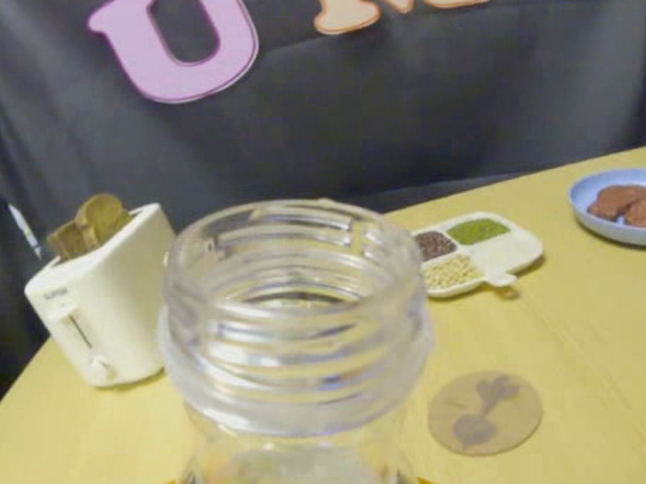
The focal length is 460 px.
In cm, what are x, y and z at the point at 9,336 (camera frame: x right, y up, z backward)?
(-55.6, -17.3, -66.6)

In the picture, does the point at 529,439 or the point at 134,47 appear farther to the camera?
the point at 134,47

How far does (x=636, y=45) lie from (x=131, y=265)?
100.3 centimetres

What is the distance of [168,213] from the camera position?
2.610 ft

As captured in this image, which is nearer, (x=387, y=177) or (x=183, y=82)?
(x=183, y=82)

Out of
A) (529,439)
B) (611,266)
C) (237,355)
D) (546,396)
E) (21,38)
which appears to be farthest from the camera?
(21,38)

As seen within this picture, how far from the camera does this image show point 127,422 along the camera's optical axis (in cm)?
36.9

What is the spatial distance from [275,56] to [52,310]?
55.8cm

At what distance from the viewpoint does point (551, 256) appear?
0.45 meters

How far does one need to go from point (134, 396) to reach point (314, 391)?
41.0 centimetres

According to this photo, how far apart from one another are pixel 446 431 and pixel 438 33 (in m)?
0.71

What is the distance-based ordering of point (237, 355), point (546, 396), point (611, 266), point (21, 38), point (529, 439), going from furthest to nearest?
1. point (21, 38)
2. point (611, 266)
3. point (546, 396)
4. point (529, 439)
5. point (237, 355)

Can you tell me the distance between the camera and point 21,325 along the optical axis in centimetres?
69.5

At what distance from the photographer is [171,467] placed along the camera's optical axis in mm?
307

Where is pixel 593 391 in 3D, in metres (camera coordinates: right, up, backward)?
(0.197, -0.116, -0.275)

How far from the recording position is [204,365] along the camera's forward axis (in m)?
0.07

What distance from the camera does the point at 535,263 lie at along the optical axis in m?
0.45

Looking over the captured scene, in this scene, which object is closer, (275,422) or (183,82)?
(275,422)

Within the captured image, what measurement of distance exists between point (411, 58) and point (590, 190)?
0.38 metres

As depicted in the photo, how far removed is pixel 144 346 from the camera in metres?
0.43

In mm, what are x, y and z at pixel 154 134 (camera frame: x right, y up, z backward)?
(-285, 220, -741)

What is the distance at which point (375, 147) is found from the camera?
2.539 ft

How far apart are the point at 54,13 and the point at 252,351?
89.4cm
